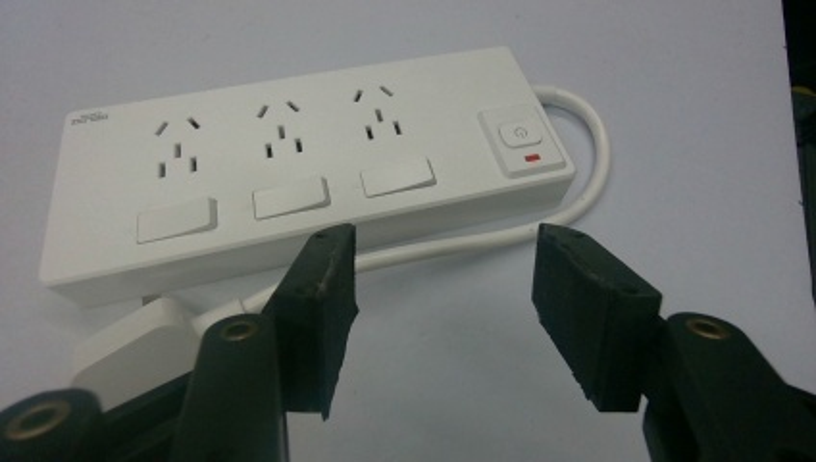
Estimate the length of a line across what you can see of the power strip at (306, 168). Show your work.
Real size ≈ 20.8 cm
Edge pixels: (51, 214), (549, 125)
Size in pixels = √((549 − 51)² + (214 − 125)²) = 506 px
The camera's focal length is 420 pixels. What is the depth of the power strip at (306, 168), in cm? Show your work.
Depth = focal length × real size ÷ size in pixels = 420 × 20.8 ÷ 506 = 17.3 cm
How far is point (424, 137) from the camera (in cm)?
18.5
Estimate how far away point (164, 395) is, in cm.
6.7
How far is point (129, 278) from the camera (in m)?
0.16
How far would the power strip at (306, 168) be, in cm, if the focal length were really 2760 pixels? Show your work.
Depth = focal length × real size ÷ size in pixels = 2760 × 20.8 ÷ 506 = 113.5 cm
